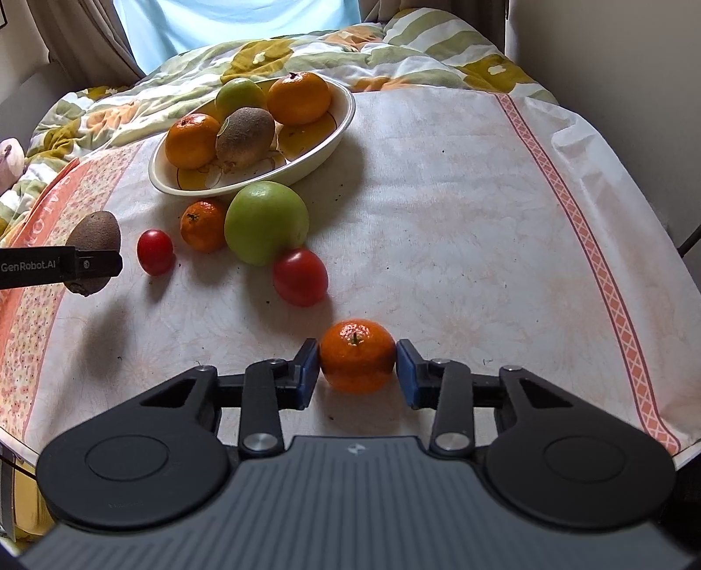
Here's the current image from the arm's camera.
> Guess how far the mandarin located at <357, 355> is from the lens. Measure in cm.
12.9 centimetres
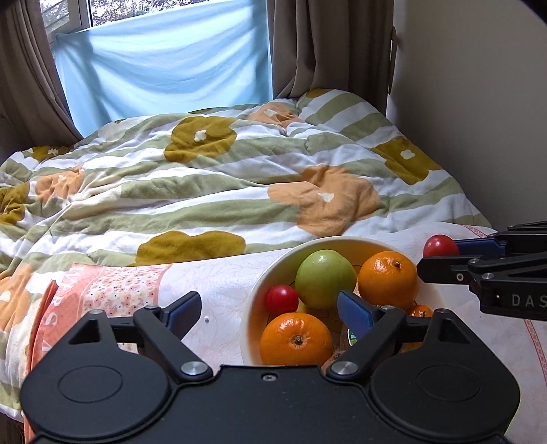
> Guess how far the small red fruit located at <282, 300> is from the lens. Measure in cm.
21.7 centimetres
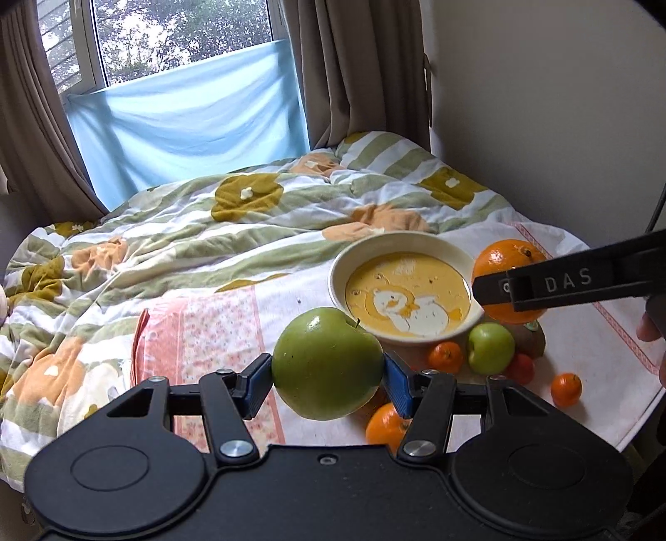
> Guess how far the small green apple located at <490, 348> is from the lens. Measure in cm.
27.5 centimetres
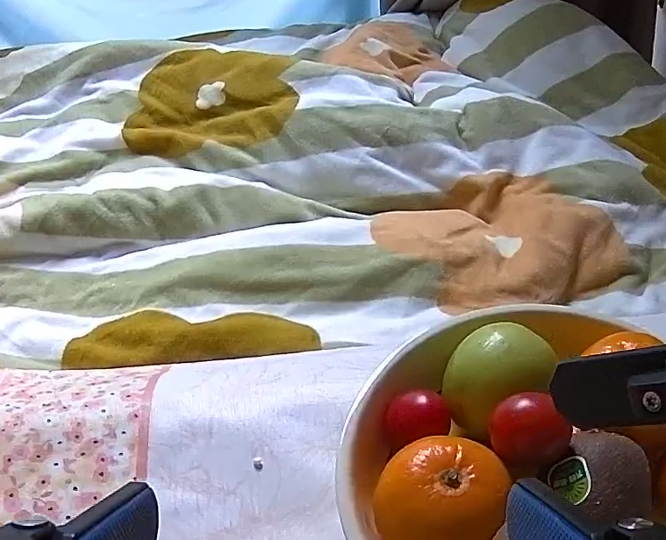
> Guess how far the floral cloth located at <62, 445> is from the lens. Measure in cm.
31.5 centimetres
